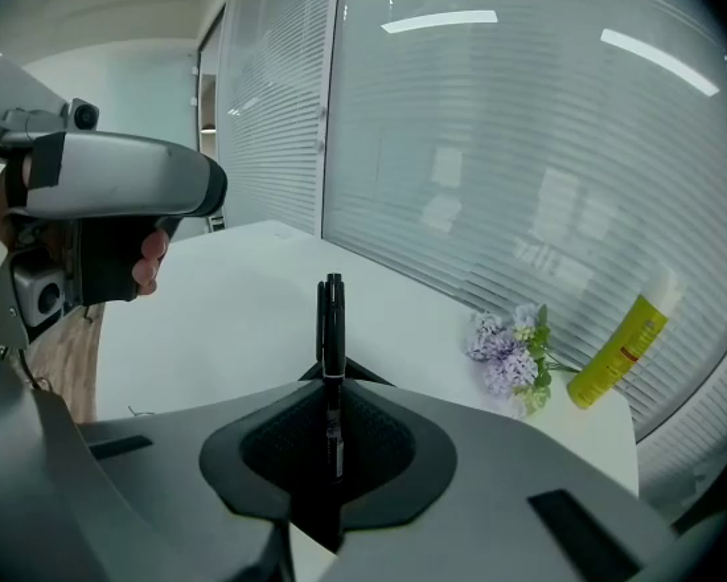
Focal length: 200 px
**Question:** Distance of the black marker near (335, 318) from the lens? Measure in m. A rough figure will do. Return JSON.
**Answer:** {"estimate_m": 0.10}

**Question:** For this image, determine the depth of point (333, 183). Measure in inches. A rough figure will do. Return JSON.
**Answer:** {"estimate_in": 20}

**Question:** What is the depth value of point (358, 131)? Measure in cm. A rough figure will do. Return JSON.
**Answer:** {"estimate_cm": 41}

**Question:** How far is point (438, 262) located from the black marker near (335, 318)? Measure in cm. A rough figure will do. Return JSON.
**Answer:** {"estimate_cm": 38}

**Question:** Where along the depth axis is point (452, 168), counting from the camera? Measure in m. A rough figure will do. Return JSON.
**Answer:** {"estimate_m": 0.33}

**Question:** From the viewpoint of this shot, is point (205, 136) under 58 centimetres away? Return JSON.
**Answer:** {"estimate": false}

